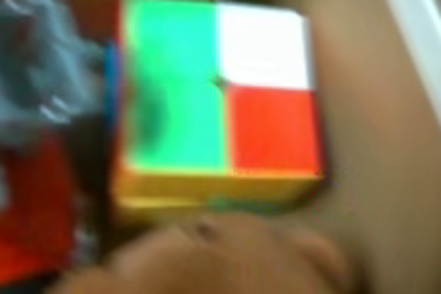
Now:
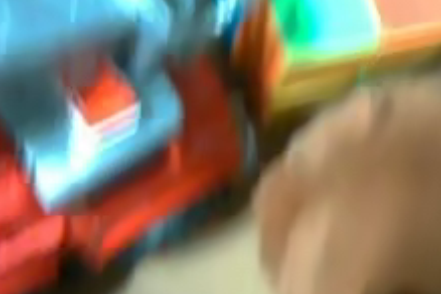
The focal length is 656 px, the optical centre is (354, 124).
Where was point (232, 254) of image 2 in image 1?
out of view
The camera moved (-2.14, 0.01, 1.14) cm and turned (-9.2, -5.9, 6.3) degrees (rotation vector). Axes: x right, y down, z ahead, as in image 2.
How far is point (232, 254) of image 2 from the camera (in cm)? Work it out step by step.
Same point in image 1: out of view, so can't triangulate
Depth: about 17.8 cm
